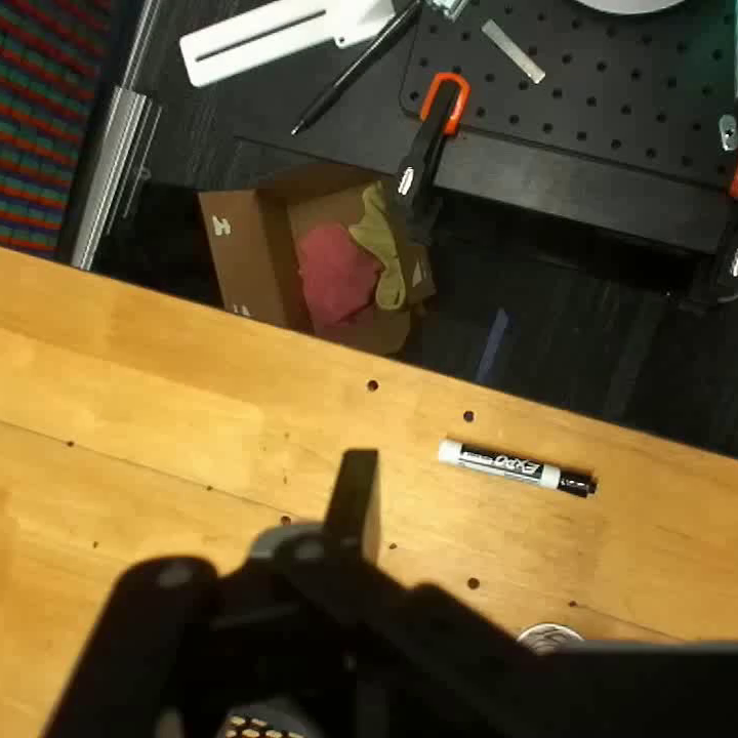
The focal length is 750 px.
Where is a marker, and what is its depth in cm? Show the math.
Position in the image: (459, 454)
Edges: (440, 449), (596, 488)
Apparent span = √((596 - 440)² + (488 - 449)²) = 161 px
Actual span ≈ 12.0 cm
Depth = focal length · actual span / apparent span = 750 · 12.0 / 161 = 55.9 cm
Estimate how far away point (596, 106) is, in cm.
54.2
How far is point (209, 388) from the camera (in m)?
0.62
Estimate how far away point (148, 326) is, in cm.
62.4
